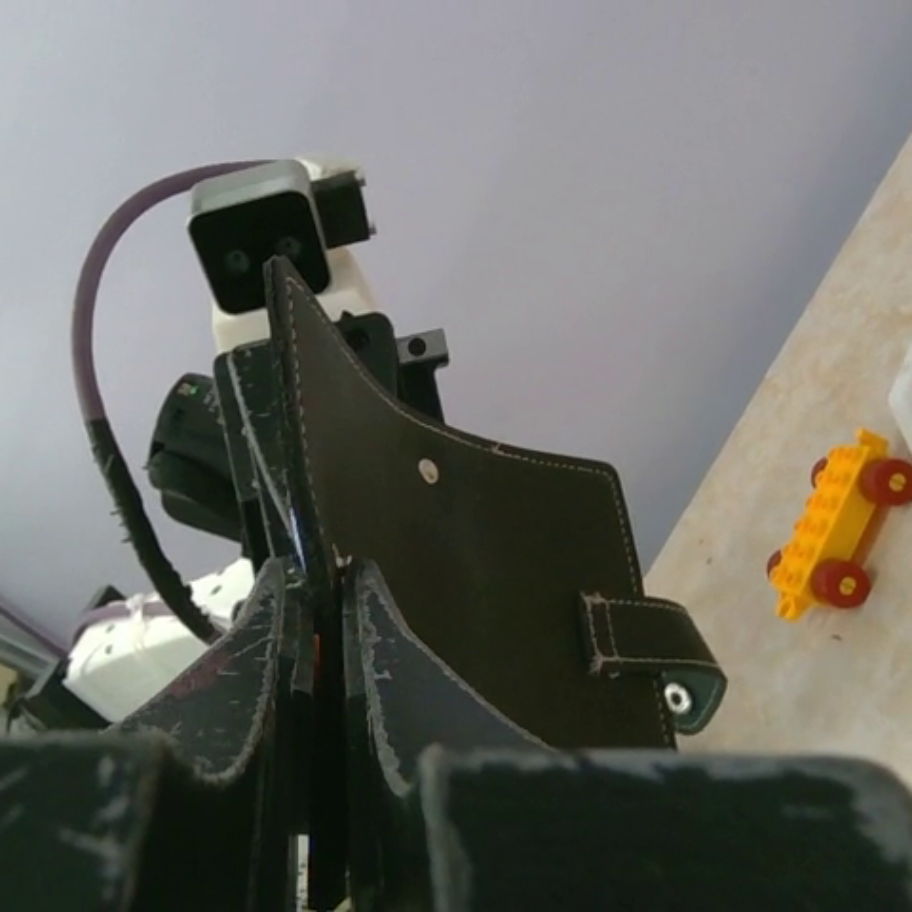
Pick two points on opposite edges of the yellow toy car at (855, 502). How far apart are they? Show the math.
Physical span ≈ 11.6 cm
Edges: (798, 618), (886, 439)
Span in the image = √((886 - 798)² + (618 - 439)²) = 199 px
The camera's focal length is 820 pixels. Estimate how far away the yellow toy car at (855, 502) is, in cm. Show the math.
Depth = focal length × physical span / span in the image = 820 × 11.6 / 199 = 47.8 cm
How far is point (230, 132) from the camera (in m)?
0.719
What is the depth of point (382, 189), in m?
0.725
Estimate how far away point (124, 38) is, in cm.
70.4
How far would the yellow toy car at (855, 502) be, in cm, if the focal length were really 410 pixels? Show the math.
Depth = focal length × physical span / span in the image = 410 × 11.6 / 199 = 23.9 cm
